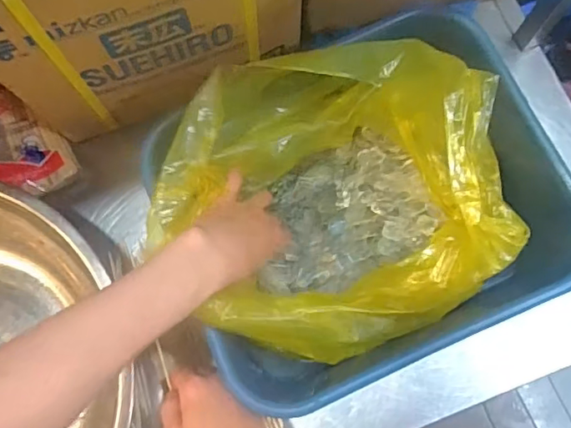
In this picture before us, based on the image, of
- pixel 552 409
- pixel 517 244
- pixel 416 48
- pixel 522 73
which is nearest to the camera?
pixel 517 244

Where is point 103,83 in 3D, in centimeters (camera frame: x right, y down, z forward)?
(-18.8, -13.4, 55.4)

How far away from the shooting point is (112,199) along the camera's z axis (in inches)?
26.31

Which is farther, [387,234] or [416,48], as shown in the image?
[387,234]

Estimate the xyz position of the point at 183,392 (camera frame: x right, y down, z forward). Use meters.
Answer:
(-0.090, 0.157, 0.476)

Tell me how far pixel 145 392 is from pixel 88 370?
281 mm

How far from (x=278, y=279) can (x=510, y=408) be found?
101.4cm

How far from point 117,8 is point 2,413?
327 mm

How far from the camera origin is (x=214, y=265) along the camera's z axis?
1.409 feet

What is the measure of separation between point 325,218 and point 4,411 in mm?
384

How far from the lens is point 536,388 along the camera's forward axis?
132.7 cm

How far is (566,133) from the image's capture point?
0.667m

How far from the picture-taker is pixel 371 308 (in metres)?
0.511

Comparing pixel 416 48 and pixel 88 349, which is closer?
pixel 88 349

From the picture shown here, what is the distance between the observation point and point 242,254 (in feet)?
1.510

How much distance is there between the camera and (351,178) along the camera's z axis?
606mm

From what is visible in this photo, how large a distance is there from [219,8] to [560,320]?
0.490m

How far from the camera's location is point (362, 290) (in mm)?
522

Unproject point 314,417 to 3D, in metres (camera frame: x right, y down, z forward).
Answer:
(0.031, 0.221, 0.591)

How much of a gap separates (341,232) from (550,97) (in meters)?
0.328

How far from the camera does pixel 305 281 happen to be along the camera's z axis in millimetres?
577

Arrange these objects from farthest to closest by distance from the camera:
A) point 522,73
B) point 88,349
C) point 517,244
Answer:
point 522,73
point 517,244
point 88,349

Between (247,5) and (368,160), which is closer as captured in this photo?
(247,5)
